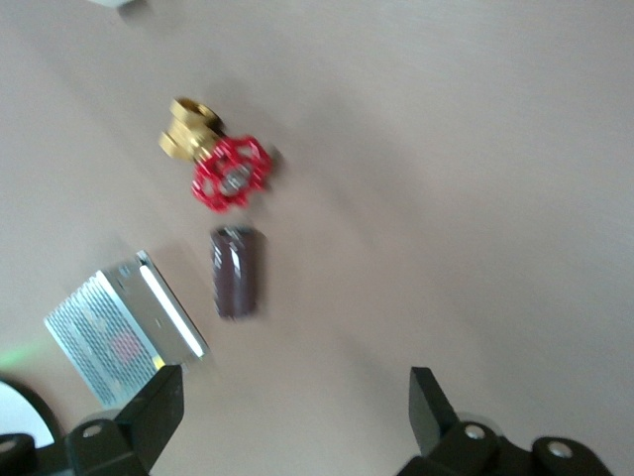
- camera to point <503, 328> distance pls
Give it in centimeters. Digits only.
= 22.7
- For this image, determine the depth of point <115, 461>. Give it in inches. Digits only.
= 3.3
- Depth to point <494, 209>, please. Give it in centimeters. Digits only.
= 20.9
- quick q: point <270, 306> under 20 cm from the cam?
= no
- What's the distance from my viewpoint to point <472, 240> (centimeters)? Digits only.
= 21.9
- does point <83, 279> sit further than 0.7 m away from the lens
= no
